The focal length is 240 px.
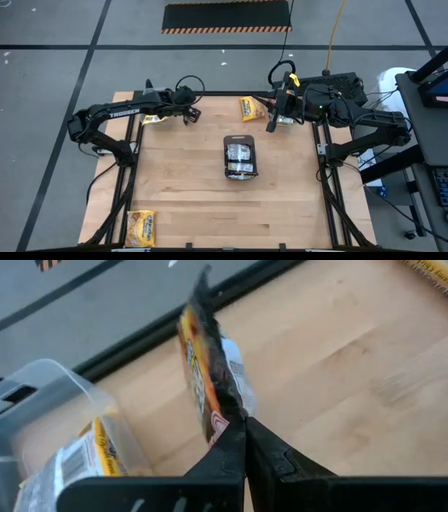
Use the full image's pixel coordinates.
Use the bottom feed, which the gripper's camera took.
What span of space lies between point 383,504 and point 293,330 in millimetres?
248

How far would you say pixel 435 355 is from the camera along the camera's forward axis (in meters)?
0.240

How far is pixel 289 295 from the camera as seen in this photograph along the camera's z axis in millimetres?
275

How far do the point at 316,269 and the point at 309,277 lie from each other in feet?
0.045

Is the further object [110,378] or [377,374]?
[110,378]

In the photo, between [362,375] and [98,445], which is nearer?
[98,445]

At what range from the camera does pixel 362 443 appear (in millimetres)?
227

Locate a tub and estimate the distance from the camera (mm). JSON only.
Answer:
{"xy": [43, 426], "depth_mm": 268}

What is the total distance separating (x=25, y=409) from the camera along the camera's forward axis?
0.240m

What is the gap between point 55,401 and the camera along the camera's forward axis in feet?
0.831

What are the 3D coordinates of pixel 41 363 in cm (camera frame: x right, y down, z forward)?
(-15.5, -1.9, 19.8)

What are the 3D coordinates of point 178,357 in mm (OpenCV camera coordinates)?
(-53, -33, 272)

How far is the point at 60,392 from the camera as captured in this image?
0.242m

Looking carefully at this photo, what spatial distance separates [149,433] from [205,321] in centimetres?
16.7

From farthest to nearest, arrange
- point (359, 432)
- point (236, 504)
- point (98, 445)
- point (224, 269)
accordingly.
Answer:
point (224, 269), point (359, 432), point (98, 445), point (236, 504)

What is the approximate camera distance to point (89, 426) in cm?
22.7

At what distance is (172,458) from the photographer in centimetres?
24.4

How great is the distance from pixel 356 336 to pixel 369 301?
0.046 meters
